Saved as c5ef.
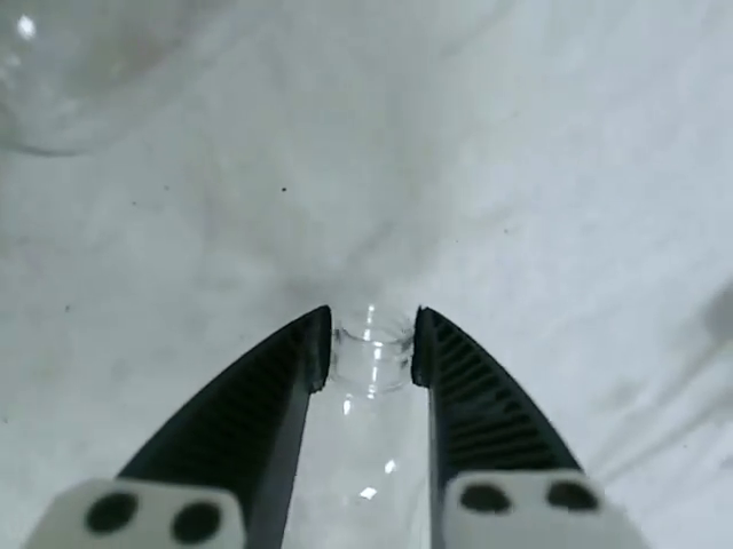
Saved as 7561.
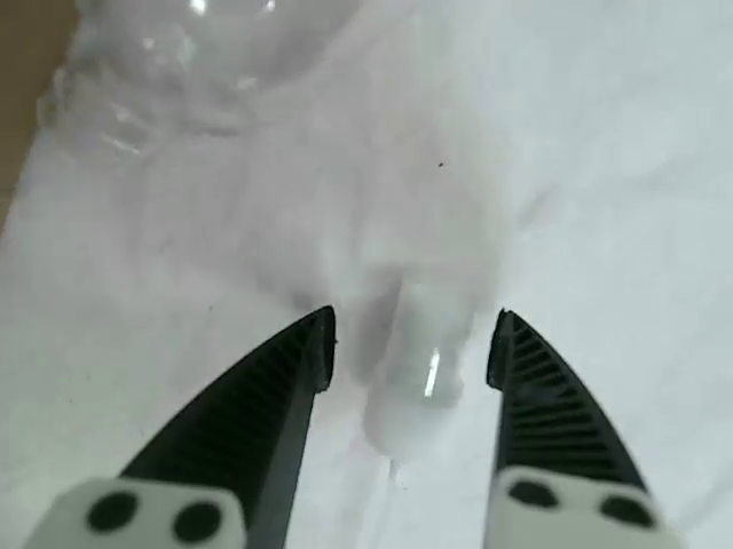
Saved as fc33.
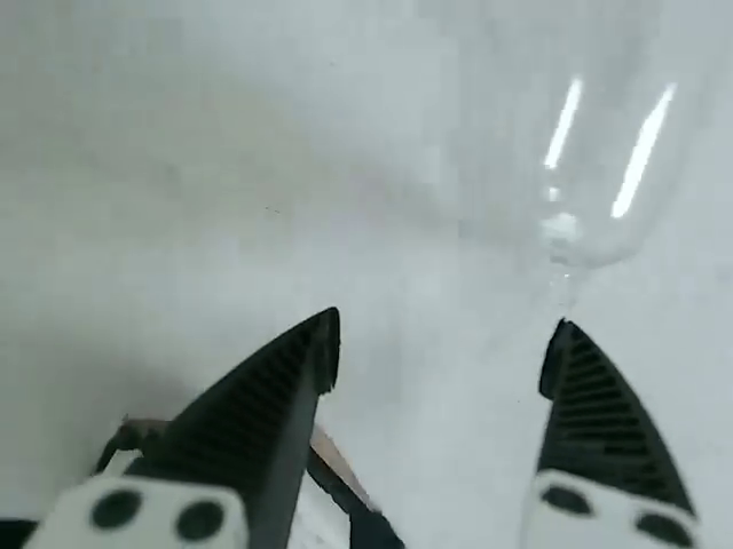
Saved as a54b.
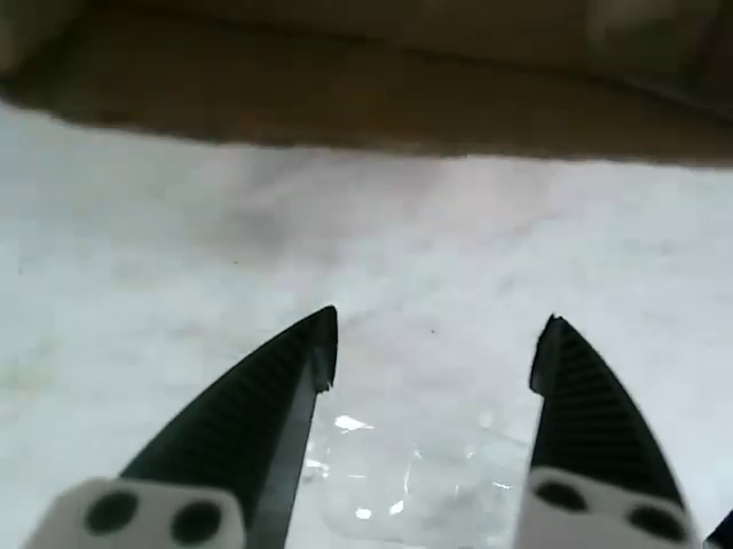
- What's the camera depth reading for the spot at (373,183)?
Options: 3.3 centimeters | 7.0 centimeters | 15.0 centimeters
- 15.0 centimeters
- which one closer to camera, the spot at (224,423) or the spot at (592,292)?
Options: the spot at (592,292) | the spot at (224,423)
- the spot at (224,423)
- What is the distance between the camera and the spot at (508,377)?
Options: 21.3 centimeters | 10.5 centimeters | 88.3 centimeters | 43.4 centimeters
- 21.3 centimeters
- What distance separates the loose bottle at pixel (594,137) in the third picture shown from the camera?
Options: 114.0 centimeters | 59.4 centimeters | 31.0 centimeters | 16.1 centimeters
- 16.1 centimeters
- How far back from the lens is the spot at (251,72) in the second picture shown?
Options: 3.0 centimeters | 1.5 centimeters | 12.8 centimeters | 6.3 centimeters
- 12.8 centimeters
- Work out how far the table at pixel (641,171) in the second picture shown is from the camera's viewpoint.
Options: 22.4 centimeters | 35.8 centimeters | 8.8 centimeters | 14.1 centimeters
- 14.1 centimeters
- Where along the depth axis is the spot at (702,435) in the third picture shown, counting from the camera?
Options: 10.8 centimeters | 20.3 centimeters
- 20.3 centimeters
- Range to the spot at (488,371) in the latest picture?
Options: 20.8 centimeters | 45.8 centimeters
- 20.8 centimeters
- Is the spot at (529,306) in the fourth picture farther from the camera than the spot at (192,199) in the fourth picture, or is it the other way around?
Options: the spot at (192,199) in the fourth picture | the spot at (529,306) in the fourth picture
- the spot at (529,306) in the fourth picture
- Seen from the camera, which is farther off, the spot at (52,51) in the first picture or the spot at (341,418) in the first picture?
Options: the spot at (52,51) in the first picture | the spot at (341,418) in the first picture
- the spot at (341,418) in the first picture
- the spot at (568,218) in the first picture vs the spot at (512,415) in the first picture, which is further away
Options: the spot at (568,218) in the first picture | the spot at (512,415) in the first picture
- the spot at (568,218) in the first picture
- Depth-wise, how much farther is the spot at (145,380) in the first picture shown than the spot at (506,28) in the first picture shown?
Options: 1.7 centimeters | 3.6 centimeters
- 3.6 centimeters
